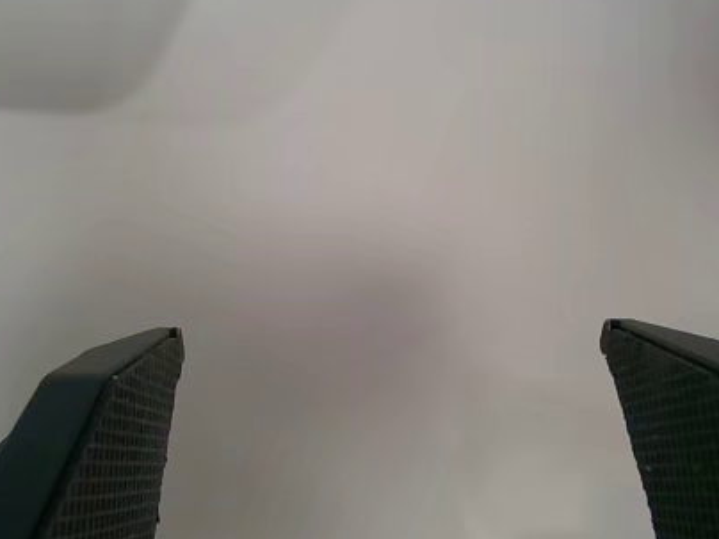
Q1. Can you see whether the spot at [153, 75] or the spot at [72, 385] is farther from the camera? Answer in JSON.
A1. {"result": "spot at [153, 75]"}

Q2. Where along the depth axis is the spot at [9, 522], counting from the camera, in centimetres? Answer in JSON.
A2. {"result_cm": 5.6}

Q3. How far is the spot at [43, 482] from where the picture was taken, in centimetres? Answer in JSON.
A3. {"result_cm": 6.0}

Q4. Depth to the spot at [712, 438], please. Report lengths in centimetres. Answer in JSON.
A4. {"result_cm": 7.5}

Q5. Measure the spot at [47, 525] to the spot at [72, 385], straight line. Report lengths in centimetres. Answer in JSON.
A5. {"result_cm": 1.7}

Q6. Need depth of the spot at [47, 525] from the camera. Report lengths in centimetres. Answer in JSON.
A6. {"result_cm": 5.7}

